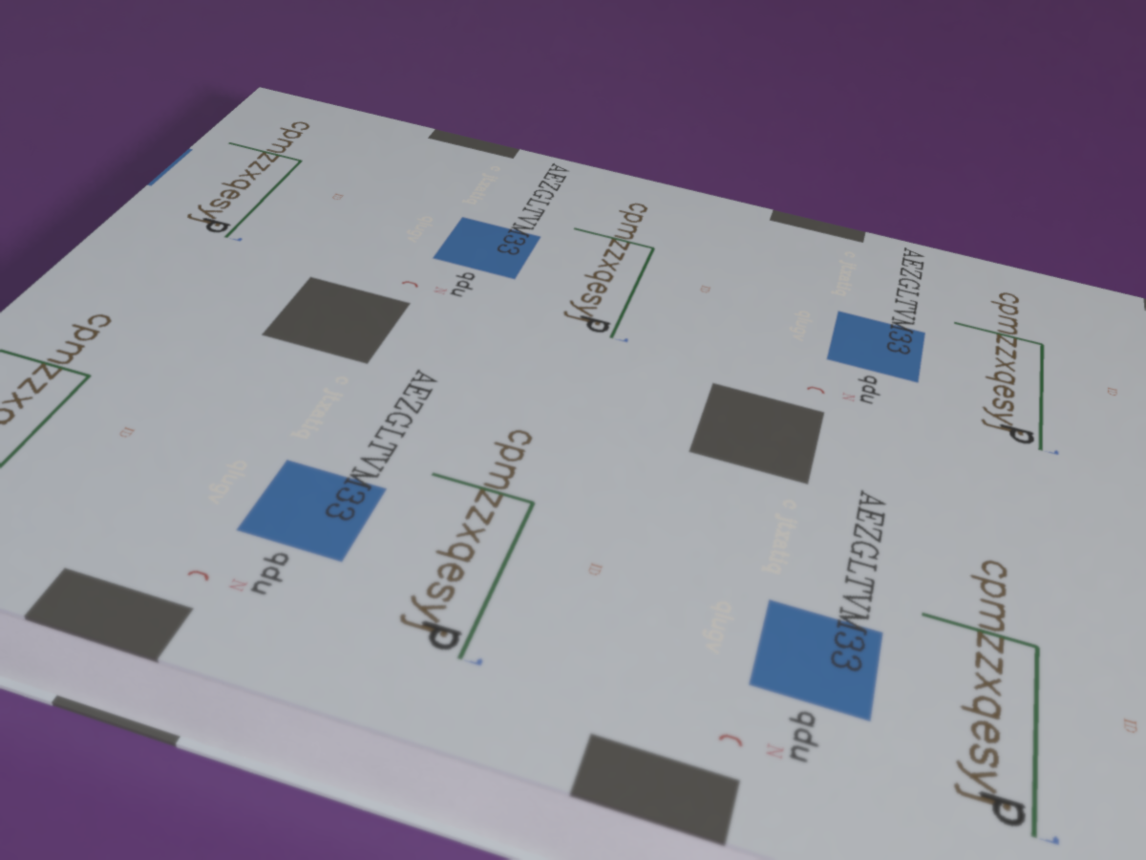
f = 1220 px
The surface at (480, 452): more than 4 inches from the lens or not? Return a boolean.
True
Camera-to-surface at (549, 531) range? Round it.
8 inches
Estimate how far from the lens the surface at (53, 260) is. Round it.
12 inches
